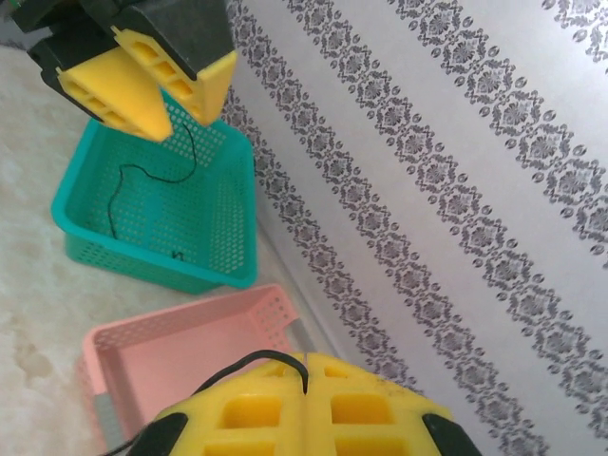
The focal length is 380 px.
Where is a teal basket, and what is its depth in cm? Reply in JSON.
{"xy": [184, 237], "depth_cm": 62.0}
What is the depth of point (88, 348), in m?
0.357
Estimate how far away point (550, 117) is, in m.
0.497
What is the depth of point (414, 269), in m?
0.628
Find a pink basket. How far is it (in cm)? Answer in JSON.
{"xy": [142, 363], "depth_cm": 46.1}
